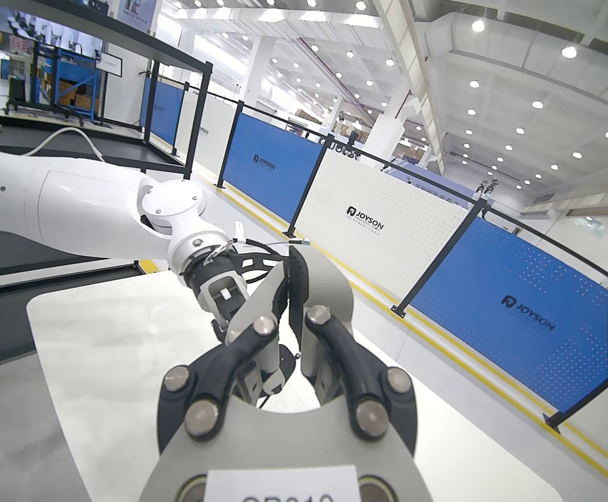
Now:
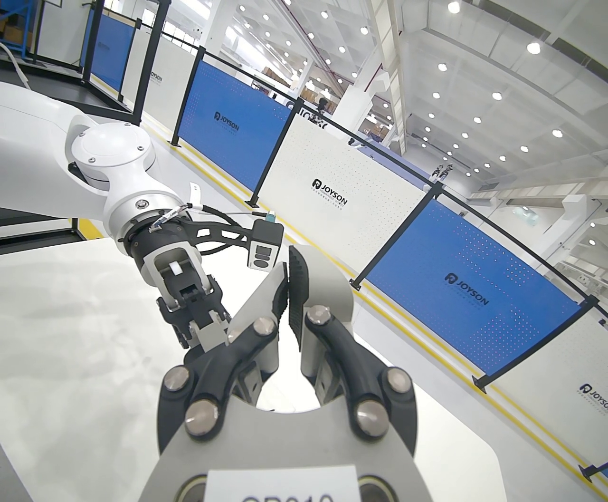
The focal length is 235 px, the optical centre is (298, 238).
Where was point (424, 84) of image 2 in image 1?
[458, 102]
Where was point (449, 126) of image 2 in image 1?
[489, 140]
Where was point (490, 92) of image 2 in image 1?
[529, 102]
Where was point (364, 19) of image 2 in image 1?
[388, 52]
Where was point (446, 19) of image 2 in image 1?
[472, 38]
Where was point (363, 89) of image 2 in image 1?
[393, 116]
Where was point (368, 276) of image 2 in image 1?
[413, 302]
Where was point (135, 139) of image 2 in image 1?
[190, 191]
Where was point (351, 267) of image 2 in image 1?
[394, 293]
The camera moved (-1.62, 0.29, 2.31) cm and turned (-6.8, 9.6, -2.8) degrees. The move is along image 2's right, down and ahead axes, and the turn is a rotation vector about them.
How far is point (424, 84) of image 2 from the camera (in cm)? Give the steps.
In image 1: (458, 102)
Lens distortion: too large to triangulate
Depth ≈ 359.5 cm
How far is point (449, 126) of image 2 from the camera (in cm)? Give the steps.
In image 1: (489, 140)
Lens distortion: too large to triangulate
Depth ≈ 422.0 cm
